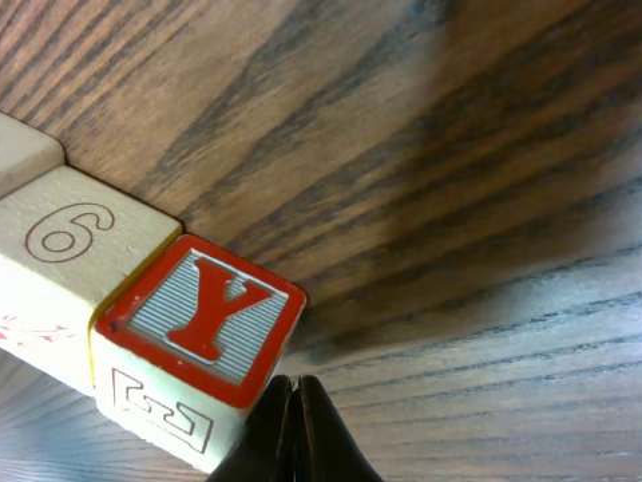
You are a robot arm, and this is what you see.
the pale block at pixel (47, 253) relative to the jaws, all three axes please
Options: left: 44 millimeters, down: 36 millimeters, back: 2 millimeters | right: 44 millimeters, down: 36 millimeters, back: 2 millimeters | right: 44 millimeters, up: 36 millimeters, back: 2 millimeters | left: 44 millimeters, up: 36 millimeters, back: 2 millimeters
left: 44 millimeters, up: 36 millimeters, back: 2 millimeters

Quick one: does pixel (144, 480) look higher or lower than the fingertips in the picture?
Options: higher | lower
lower

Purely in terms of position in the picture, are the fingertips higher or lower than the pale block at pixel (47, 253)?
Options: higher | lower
lower

